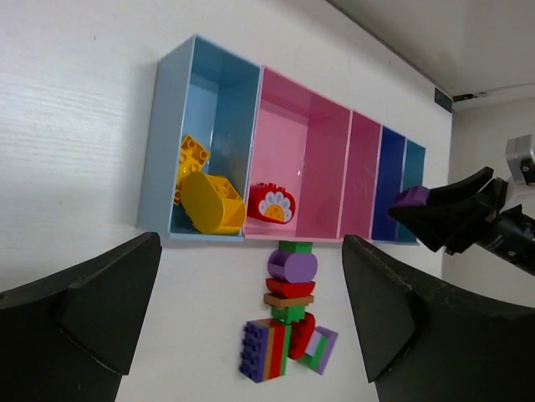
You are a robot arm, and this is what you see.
If you pan a magnifier downward starting at the photo's top edge, which of the small green brick at x=294, y=313 or the yellow plastic brick at x=214, y=205 does it pass over first?
Answer:
The yellow plastic brick.
If a banner gradually covered the image from the top down, which of the yellow plastic brick at x=214, y=205 or the small green brick at x=294, y=313 would be hidden first?
Answer:
The yellow plastic brick.
